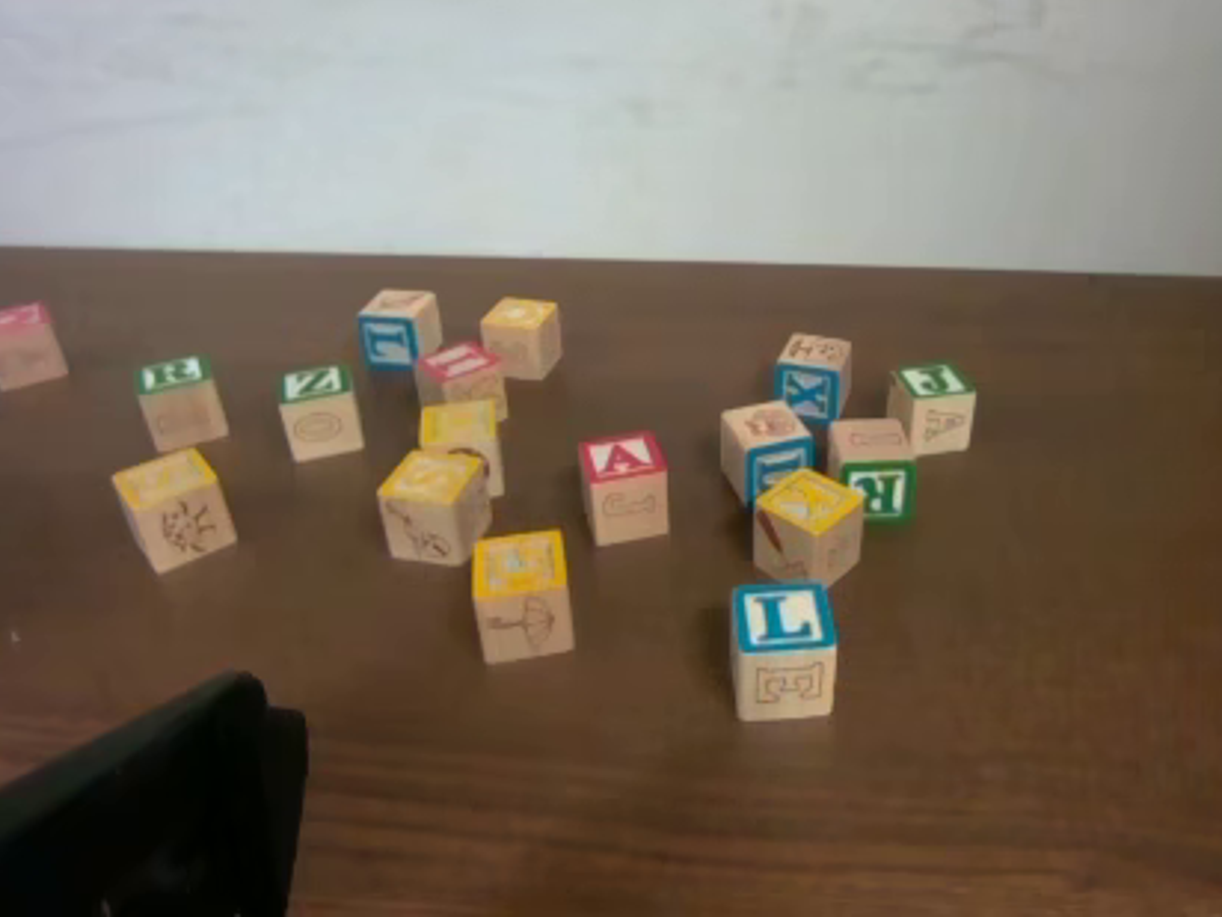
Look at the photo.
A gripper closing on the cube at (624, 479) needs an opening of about 1.2 inches.
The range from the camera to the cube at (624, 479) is 14.6 inches.
